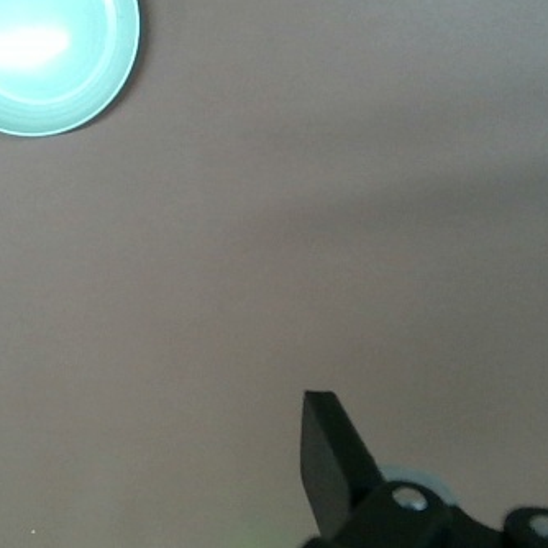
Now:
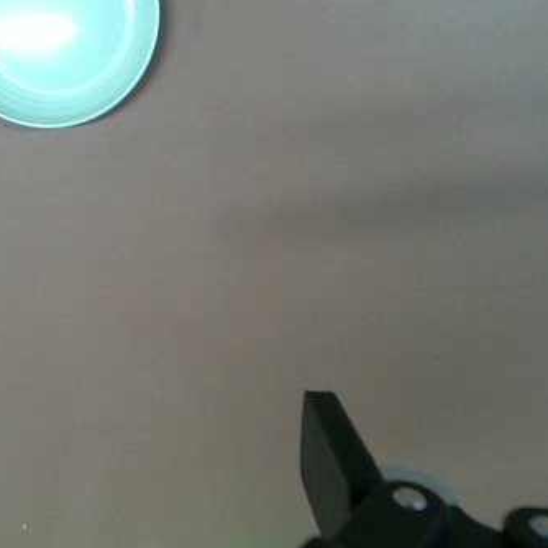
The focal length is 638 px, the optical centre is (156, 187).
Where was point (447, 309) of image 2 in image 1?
[440, 298]
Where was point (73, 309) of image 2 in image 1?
[70, 313]
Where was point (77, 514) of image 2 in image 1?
[85, 516]
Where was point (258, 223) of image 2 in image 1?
[248, 221]
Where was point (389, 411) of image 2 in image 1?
[389, 402]
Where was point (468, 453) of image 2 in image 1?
[470, 442]
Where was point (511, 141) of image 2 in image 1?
[494, 129]
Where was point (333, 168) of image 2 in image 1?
[319, 163]
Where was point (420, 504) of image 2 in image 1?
on the gripper
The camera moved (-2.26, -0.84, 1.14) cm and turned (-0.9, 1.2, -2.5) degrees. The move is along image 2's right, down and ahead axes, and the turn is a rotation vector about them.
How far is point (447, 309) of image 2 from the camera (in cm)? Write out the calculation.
Same point in image 1: (440, 298)
Lens distortion: small
Without the rotation = (440, 298) rotated by (0.9, -1.2, 2.5) degrees = (419, 299)
Disparity in x = 419 - 447 = -28 px
Pixels from centre = 419 - 156 = 263 px
Depth = (focal length * move right - pixels from centre * move ahead) / disparity = (638 * (-2.26) - 263 * 1.14) / (-28) = (-1441.88 - 299.82) / (-28) = -1741.7 / (-28) = 62.2 cm
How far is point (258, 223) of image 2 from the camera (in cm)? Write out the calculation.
Same point in image 1: (248, 221)
Lens distortion: small
Without the rotation = (248, 221) rotated by (0.9, -1.2, 2.5) degrees = (233, 215)
Disparity in x = 233 - 258 = -25 px
Pixels from centre = 233 - 156 = 77 px
Depth = (focal length * move right - pixels from centre * move ahead) / disparity = (638 * (-2.26) - 77 * 1.14) / (-25) = (-1441.88 - 87.78) / (-25) = -1529.66 / (-25) = 61.2 cm
